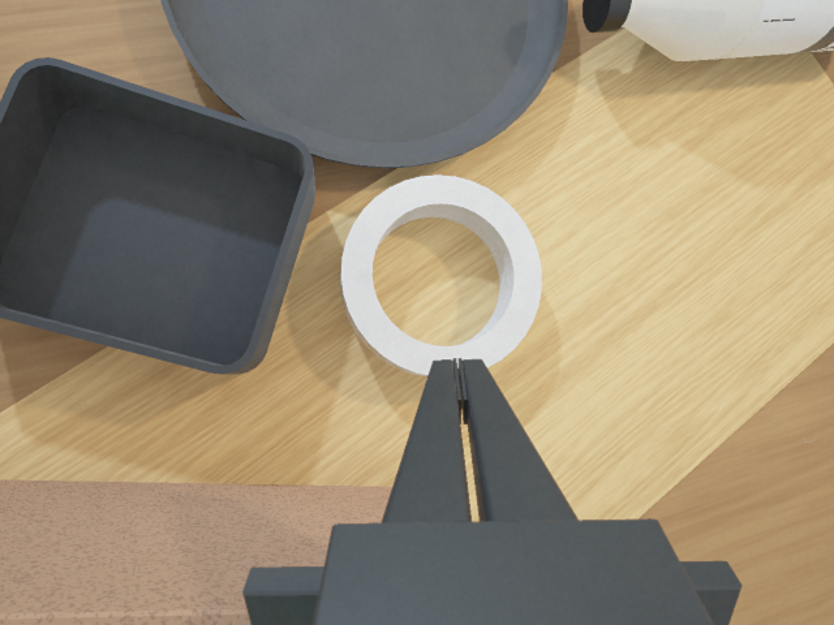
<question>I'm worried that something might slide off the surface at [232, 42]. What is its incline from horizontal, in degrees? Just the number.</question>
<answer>0</answer>
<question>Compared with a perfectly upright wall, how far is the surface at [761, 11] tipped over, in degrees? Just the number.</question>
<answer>40</answer>
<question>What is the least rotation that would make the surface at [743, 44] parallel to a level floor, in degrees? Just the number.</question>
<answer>86</answer>
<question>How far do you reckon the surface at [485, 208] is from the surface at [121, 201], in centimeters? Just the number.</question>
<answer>19</answer>
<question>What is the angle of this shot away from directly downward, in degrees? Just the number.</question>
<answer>12</answer>
